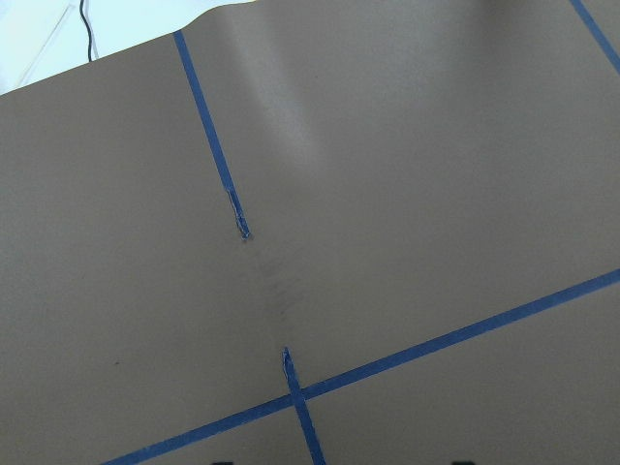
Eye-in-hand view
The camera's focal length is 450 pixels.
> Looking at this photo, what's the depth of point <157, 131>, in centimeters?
46.7 centimeters.
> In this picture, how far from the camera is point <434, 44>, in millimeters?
466 millimeters.
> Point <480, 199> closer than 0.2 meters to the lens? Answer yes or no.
No.
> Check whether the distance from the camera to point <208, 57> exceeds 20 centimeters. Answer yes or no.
Yes.
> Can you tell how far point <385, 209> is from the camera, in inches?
16.6 inches.
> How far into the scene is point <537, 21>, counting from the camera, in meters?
0.461 meters.
